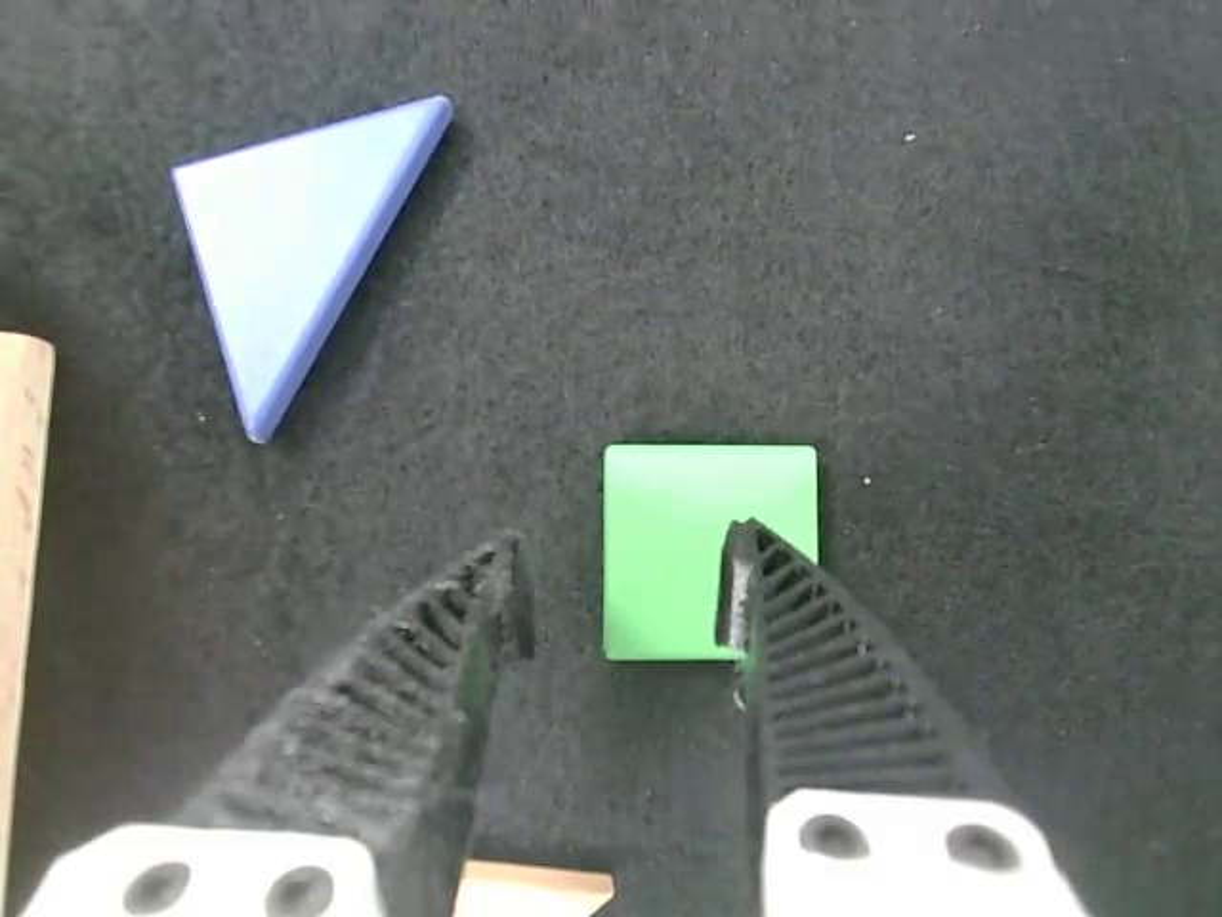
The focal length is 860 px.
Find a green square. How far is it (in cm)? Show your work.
Pixel: (699, 526)
Edge pixels: (710, 444), (710, 660)
Apparent span = 660 − 444 = 216 px
Real span ≈ 3.6 cm
Distance = focal length × real span ÷ apparent span = 860 × 3.6 ÷ 216 = 14.3 cm
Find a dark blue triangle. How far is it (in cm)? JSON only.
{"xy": [304, 239], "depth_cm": 14.7}
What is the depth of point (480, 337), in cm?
15.4
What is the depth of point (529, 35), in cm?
15.9
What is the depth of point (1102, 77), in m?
0.158
